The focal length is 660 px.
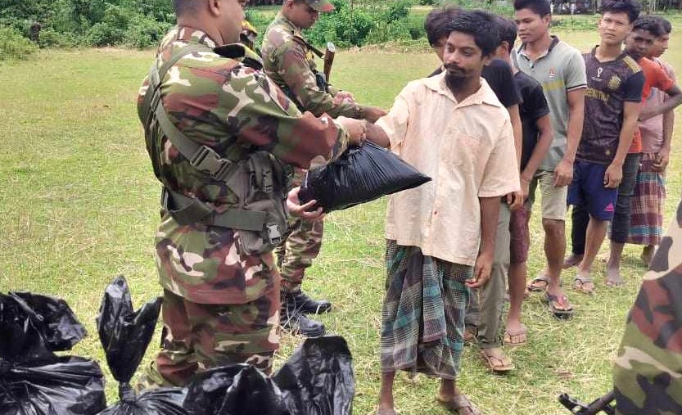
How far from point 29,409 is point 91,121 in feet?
29.6

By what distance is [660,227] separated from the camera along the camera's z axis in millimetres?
4827

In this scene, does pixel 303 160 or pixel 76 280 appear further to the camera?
pixel 76 280

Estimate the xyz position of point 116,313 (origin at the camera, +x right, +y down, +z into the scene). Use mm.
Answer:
(-572, 269, 1677)

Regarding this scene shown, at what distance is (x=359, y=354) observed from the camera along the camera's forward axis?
363cm

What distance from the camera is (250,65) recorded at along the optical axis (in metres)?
2.24

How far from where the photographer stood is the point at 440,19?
11.1ft

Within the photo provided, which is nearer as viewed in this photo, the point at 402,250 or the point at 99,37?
the point at 402,250

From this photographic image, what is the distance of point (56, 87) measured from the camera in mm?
13262

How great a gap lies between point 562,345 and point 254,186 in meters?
2.43

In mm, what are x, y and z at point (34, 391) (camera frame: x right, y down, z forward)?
(-748, 450, 1604)

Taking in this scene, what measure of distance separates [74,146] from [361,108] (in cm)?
576

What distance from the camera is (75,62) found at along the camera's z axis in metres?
18.5

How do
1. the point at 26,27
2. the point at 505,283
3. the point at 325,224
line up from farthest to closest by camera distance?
1. the point at 26,27
2. the point at 325,224
3. the point at 505,283

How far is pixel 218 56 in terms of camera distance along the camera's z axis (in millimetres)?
2045

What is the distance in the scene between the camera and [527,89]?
3510 mm

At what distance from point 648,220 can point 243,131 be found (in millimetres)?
3748

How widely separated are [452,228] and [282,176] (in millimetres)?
726

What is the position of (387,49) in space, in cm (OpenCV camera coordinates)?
(160, -543, 2281)

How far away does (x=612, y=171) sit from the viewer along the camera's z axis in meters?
4.26

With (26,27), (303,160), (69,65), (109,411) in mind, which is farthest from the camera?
(26,27)

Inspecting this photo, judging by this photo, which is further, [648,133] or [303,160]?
[648,133]

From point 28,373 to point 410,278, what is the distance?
5.04 feet
